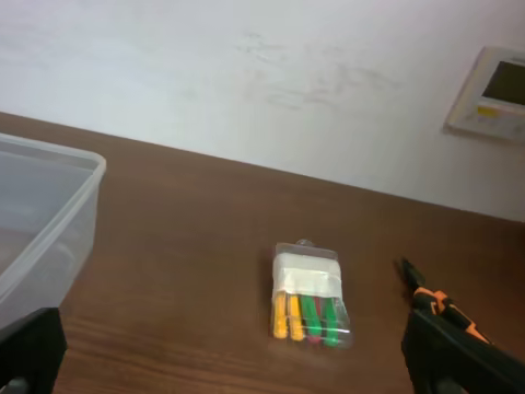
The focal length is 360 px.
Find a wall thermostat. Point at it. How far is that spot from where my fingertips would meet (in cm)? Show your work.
Where the fingertips would meet: at (229, 326), depth ≈ 9.5 cm
Wall thermostat: at (511, 87), depth ≈ 53.4 cm
Ahead = object depth - fingertip depth = 53.4 - 9.5 = 43.9 cm
Right of the fingertips ≈ 42.9 cm
Down from the fingertips ≈ -20.0 cm
Straight-line distance = √(ahead² + right² + down²) = √(43.9² + 42.9² + (-20.0)²) = 64.6 cm
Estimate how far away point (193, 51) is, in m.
0.558
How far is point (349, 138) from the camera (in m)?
0.605
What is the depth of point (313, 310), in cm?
31.3
